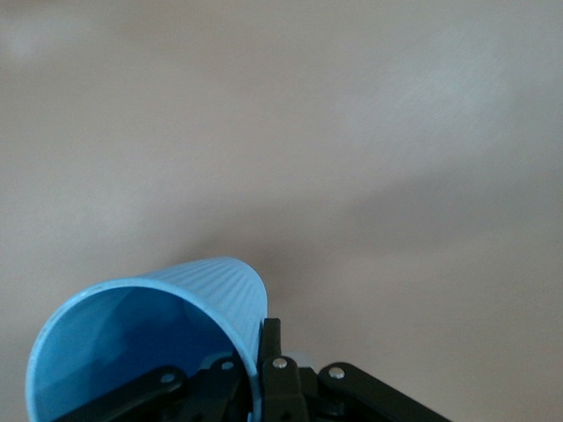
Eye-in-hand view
Input: I want to know how far point (453, 81) is from the camera.
Output: Looks like 339 mm.
Input: What's the camera depth reading for point (188, 236)?
Output: I'd say 397 mm.
Input: I'm trying to figure out if point (228, 273) or point (178, 273) is closer to the camera. Which?
Output: I'd say point (178, 273).
Input: How far does point (256, 295) lie from the point of view of this shot?
Output: It's roughly 222 mm from the lens.
Input: What depth does the camera see point (302, 380) at?
Output: I'd estimate 114 mm.
Input: Estimate the distance from the camera to point (171, 388).
Output: Roughly 104 mm from the viewpoint.
Input: dist point (256, 295) to point (178, 273)?
Output: Somewhere around 53 mm.
